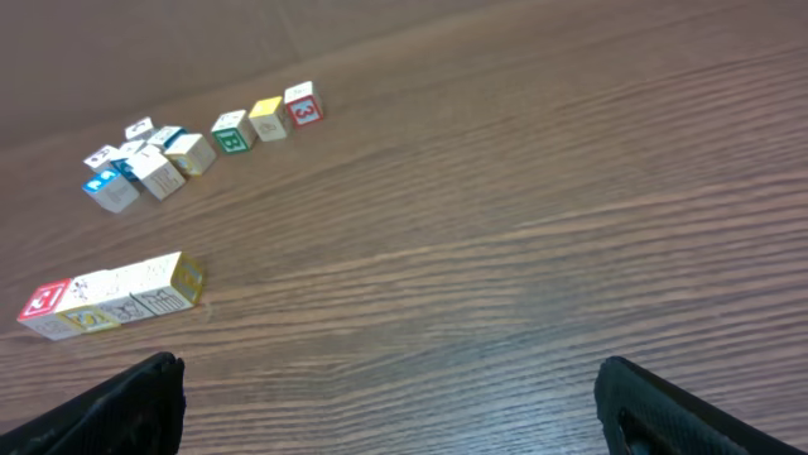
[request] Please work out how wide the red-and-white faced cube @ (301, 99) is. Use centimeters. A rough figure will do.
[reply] 4
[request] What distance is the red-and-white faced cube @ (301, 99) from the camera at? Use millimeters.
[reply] 403
